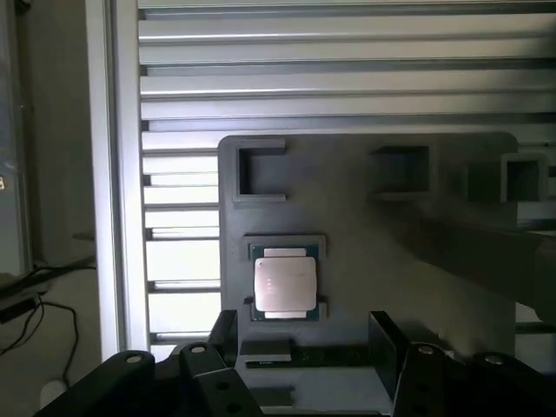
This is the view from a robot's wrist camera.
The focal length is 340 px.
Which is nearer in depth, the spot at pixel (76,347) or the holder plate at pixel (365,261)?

The holder plate at pixel (365,261).

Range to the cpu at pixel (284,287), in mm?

229 mm.

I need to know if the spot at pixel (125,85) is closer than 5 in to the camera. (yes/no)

No.

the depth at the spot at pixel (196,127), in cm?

24.7 cm.

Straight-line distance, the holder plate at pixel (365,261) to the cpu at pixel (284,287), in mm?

62 mm.

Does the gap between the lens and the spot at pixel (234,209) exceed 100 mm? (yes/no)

Yes.

